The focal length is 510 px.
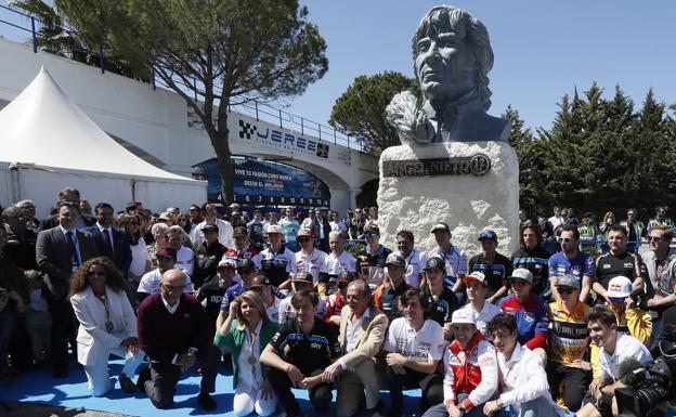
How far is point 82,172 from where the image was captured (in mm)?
8555

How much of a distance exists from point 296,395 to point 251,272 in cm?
122

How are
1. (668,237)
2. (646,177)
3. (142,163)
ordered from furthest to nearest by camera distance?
(646,177)
(142,163)
(668,237)

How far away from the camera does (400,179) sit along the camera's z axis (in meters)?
7.13

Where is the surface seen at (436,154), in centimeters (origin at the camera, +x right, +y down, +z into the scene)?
(134, -74, 689)

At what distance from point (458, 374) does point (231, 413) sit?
74.8 inches

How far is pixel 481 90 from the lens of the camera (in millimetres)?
7215

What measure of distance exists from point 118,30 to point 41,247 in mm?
10914

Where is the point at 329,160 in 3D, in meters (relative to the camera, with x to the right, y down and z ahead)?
(-0.40, -2.36, 25.05)

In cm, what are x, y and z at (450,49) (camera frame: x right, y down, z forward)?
(152, -216, 685)

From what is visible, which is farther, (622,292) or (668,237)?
(668,237)

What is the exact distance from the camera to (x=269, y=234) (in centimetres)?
584

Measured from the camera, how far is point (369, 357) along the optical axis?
3.98 metres

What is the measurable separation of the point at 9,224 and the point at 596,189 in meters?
20.5

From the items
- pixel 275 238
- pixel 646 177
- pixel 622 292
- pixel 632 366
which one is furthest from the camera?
pixel 646 177

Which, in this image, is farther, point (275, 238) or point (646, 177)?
point (646, 177)

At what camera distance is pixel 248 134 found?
63.3ft

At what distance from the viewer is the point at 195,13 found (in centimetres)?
1417

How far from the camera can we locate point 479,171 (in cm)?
663

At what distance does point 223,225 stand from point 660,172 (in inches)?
759

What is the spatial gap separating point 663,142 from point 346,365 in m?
21.7

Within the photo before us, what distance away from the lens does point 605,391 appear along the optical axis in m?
3.41
